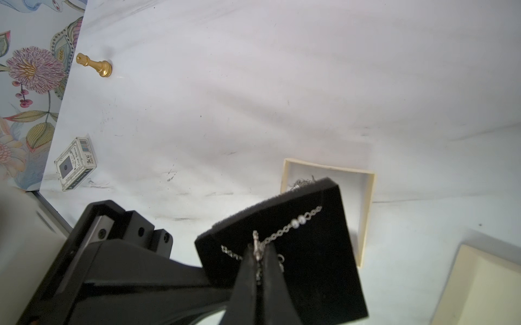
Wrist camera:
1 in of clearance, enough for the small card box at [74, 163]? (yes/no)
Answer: no
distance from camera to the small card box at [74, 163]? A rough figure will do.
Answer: about 35 cm
